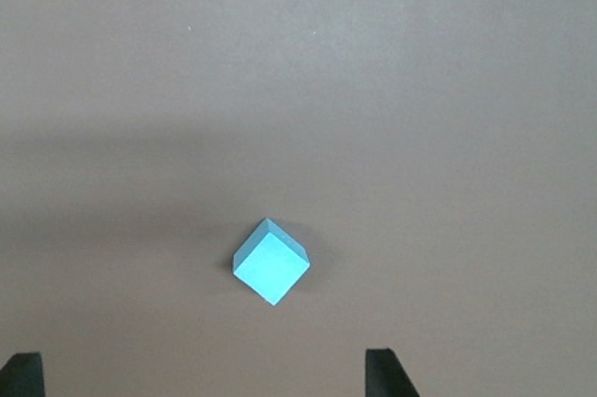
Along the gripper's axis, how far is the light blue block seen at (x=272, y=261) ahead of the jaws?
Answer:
~406 mm
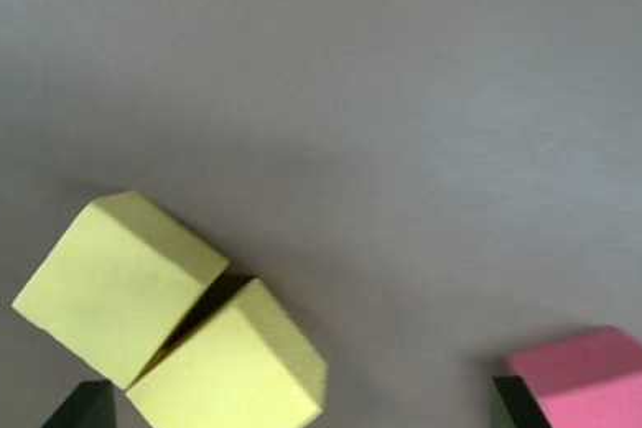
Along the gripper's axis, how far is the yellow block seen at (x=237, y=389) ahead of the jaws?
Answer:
~99 mm
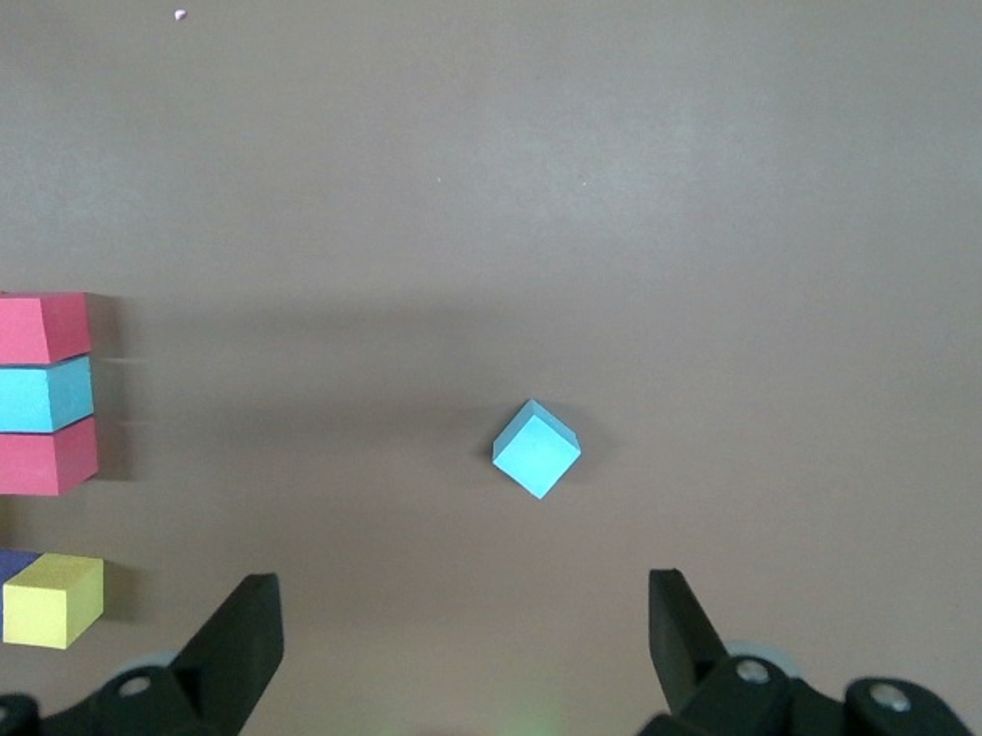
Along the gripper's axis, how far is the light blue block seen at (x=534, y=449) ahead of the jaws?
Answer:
~407 mm
